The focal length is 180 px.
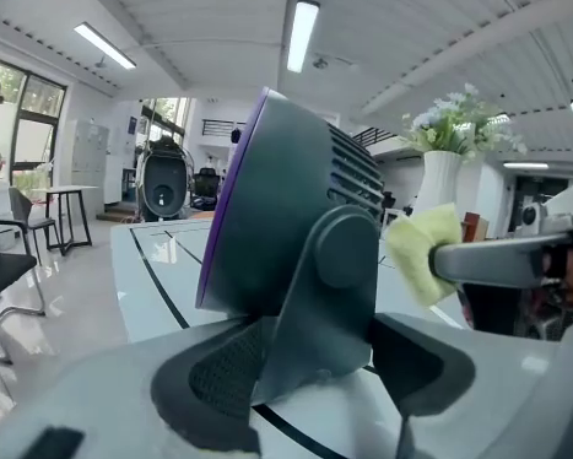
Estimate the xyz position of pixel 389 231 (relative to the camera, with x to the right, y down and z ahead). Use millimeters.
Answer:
(83, 2, 134)

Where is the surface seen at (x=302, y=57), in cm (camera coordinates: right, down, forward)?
(11.1, -206.0, 170.3)

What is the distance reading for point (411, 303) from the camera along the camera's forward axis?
0.694 feet

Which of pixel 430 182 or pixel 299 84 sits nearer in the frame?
pixel 430 182

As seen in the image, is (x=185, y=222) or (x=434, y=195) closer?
(x=434, y=195)

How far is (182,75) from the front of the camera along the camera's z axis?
8.921 ft

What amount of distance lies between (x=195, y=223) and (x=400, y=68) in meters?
3.21

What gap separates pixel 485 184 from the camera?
9.671 feet

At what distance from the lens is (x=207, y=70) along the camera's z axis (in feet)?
8.54

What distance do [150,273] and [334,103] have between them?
4326 millimetres

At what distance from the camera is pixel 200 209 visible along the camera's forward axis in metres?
3.19

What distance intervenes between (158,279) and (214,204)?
3420 millimetres

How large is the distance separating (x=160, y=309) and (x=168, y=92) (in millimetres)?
4716

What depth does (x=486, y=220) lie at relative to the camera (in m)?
3.13

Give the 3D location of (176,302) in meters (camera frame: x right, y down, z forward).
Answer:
(-0.128, 0.083, 0.195)

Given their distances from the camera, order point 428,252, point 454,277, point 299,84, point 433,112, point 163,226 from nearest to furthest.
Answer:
point 454,277 → point 428,252 → point 433,112 → point 163,226 → point 299,84

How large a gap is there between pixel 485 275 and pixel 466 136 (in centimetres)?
29.6

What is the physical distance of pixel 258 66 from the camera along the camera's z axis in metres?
2.45

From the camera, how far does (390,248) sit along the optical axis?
0.433 ft

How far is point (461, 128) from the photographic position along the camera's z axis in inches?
7.90

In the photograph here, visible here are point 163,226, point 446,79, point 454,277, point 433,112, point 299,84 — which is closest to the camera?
point 454,277

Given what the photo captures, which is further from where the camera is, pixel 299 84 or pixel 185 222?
pixel 299 84

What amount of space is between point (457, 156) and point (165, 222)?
72.5cm
